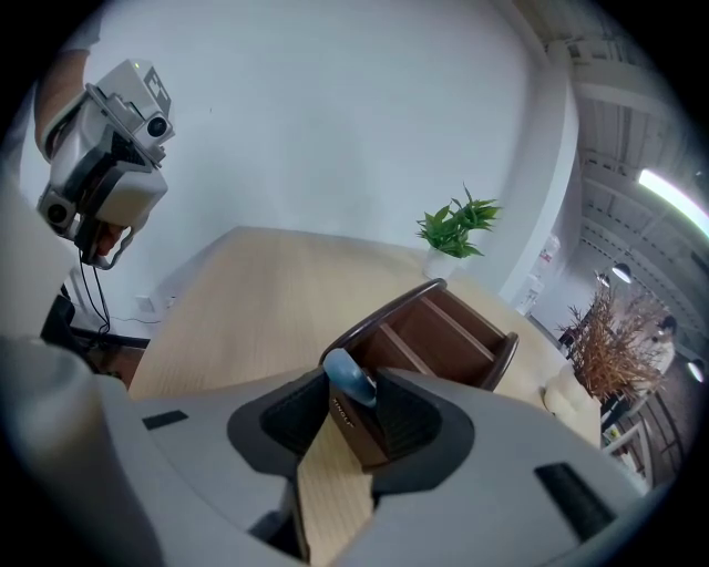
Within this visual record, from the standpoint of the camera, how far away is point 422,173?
589 millimetres

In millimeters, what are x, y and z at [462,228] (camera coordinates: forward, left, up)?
(384, -283, 144)

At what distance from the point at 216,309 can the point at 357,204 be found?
0.566 meters

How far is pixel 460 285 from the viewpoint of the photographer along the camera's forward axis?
20.37 inches

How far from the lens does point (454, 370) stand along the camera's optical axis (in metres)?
0.114

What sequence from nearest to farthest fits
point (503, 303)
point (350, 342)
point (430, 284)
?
point (350, 342)
point (430, 284)
point (503, 303)

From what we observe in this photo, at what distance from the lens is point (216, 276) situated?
0.256 m

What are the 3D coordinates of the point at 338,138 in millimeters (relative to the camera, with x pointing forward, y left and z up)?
(457, 55, 486)

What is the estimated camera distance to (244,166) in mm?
422

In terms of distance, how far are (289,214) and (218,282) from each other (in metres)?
0.400

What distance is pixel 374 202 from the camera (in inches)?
24.12

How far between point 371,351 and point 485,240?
47.09 inches

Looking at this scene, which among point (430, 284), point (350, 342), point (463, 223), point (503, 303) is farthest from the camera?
point (503, 303)

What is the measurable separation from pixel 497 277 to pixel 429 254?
793 mm

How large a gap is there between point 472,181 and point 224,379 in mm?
1077

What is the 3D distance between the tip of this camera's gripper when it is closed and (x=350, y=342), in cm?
1.6

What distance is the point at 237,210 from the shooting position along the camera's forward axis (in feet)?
1.611

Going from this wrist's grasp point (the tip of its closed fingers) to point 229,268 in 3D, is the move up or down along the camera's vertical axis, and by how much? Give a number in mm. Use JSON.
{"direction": "up", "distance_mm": 83}

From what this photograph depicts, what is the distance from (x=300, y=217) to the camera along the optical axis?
572 mm

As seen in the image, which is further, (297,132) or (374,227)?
(374,227)

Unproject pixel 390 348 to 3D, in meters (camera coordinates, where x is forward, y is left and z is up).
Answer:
(0.118, -0.027, -0.048)

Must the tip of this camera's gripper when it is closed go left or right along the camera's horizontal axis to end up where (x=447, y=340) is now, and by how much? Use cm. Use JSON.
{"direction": "right", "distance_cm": 8.3}

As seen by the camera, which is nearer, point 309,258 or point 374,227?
point 309,258

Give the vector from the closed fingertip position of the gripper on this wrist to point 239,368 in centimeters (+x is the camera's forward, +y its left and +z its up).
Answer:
(3.7, 11.3, -3.6)

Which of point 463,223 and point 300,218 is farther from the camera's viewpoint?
point 300,218

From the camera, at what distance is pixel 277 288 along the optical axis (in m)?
0.276

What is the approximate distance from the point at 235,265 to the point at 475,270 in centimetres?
127.7
